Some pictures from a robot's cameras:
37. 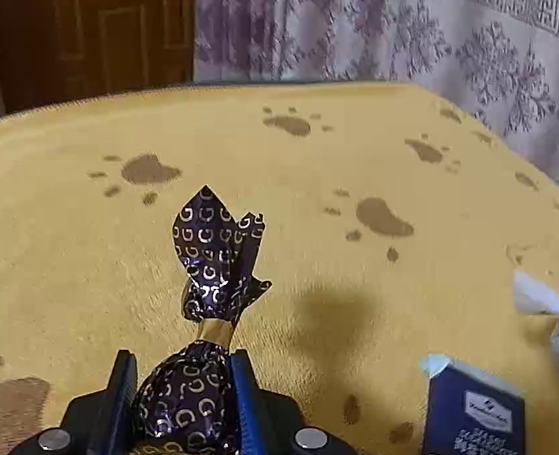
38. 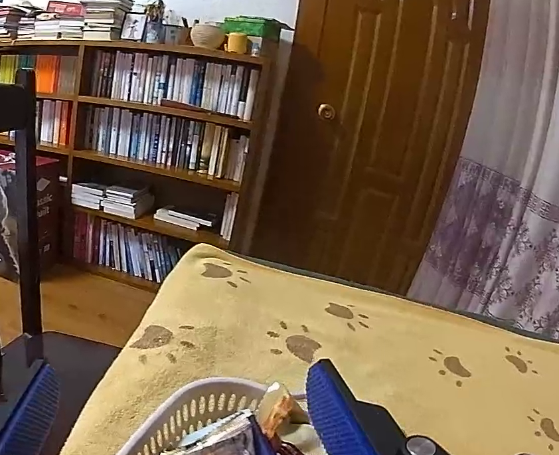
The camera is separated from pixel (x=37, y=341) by 0.723m.
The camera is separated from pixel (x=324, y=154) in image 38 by 1.805m.
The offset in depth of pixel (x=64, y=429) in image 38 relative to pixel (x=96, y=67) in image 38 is -1.074m.
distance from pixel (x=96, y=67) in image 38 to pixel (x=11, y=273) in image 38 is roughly 1.027m
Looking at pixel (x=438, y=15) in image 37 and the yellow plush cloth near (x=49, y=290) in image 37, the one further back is pixel (x=438, y=15) in image 37.
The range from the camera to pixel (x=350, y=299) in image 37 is 0.217m.
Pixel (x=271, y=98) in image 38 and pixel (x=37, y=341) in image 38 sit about 1.374m from each other.
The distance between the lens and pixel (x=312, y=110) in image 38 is 1.752m.
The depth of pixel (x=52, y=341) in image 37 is 0.163m.
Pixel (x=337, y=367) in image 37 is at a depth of 0.183m.
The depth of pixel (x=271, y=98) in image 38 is 1.729m.
